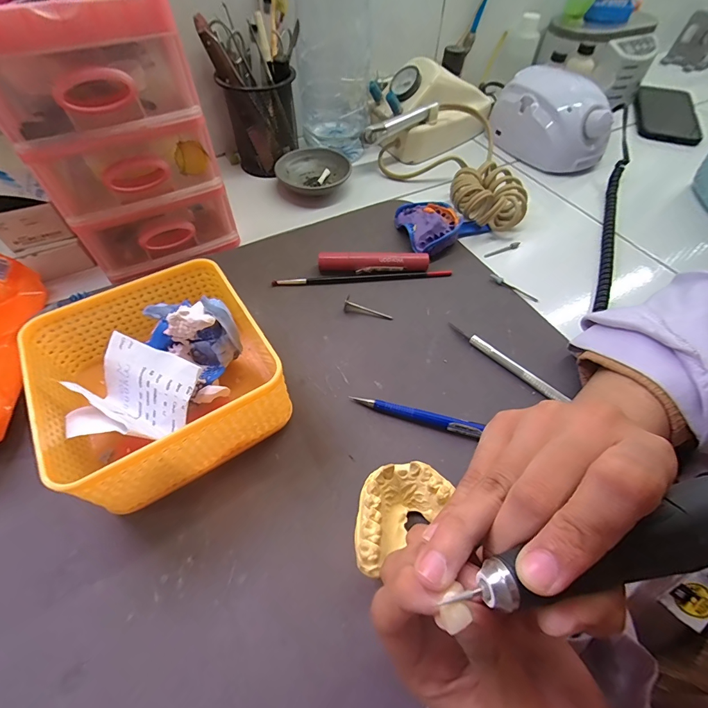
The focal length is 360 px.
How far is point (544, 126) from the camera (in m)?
0.43
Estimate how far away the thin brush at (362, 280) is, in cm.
34.5
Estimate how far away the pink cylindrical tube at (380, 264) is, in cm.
34.6
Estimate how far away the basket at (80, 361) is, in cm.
24.5
